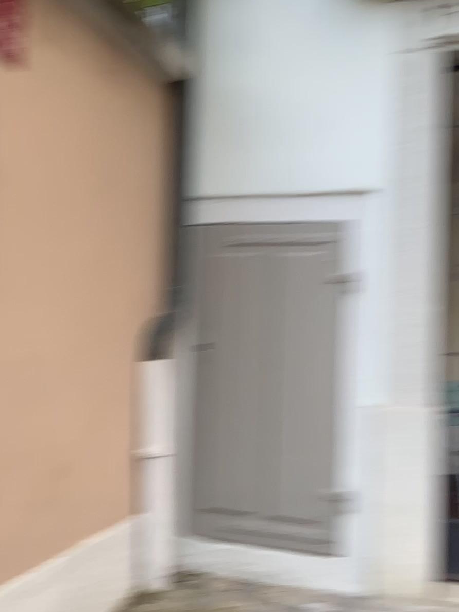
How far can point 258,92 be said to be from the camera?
335cm

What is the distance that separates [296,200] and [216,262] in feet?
1.36

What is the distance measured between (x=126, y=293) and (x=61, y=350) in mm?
467

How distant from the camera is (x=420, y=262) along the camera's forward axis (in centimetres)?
306

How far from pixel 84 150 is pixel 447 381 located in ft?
5.06

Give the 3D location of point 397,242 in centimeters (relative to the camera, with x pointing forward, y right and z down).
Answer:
(311, 62, -24)

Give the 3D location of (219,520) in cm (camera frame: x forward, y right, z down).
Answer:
(333, -4, 86)

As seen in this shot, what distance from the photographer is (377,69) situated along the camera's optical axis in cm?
316

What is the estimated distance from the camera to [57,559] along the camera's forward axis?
231 centimetres

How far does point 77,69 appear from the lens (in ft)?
7.63

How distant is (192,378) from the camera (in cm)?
332

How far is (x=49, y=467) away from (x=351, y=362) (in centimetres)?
133

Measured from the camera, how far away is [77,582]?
95.8 inches

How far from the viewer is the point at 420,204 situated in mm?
3059

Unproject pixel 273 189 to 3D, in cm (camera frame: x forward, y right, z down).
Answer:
(330, 18, -47)

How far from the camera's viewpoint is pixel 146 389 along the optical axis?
2.88 meters

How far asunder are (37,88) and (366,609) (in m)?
2.02
